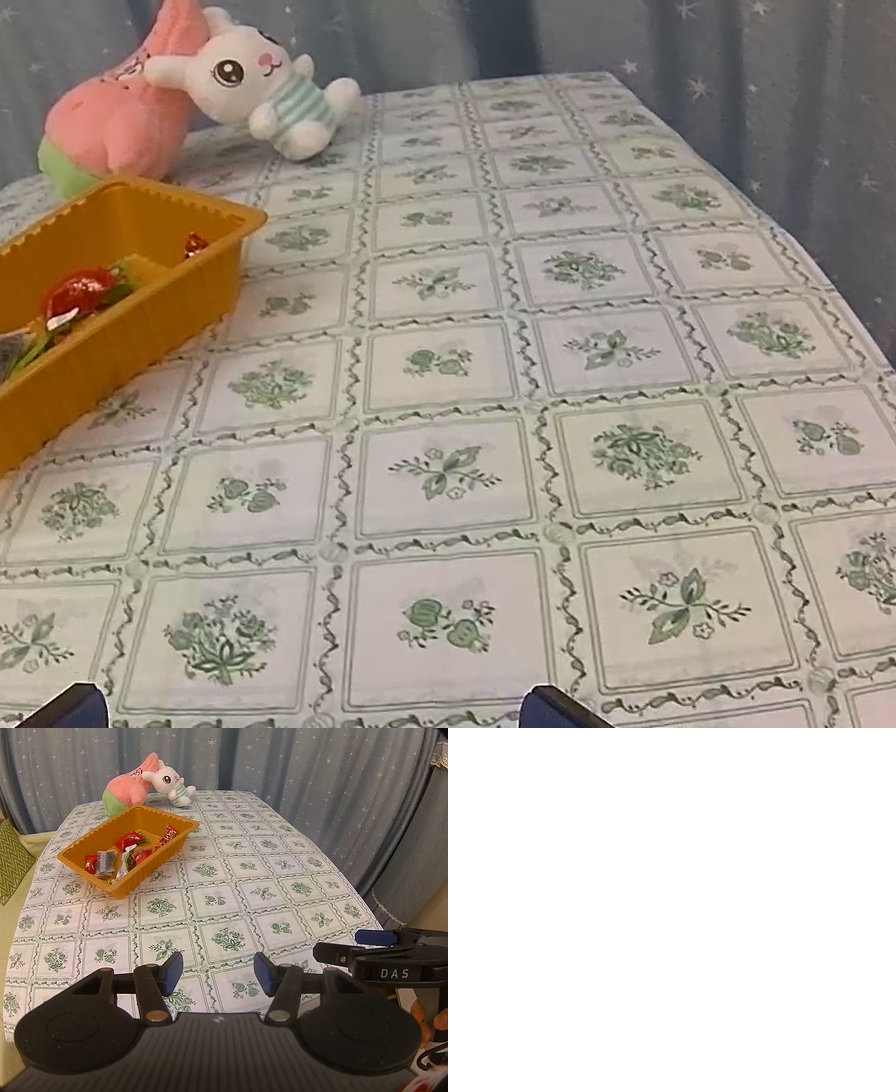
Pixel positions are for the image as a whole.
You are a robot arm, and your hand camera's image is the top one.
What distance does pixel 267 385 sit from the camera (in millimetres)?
441

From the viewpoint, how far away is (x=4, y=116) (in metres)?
1.057

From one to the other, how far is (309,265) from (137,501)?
233 millimetres

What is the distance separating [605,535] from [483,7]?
0.749 metres

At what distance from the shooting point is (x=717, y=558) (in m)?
0.310

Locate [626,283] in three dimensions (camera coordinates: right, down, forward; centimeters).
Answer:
(11.8, -5.5, 48.8)

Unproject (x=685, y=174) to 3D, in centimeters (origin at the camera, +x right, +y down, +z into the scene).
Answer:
(20.0, -16.2, 59.8)

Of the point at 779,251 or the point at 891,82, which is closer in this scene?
the point at 779,251

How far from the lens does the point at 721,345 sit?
0.426 metres

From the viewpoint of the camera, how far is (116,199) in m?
0.582

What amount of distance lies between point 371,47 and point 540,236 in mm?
503

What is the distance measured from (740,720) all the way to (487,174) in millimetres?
492

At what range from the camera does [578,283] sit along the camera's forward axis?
19.39 inches

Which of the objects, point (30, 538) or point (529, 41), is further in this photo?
point (529, 41)

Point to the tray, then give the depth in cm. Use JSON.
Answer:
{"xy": [163, 205], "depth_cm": 54.5}

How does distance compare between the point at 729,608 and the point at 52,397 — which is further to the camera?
the point at 52,397

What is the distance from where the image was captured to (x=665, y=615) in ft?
0.953

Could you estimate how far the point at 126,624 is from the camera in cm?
31.1
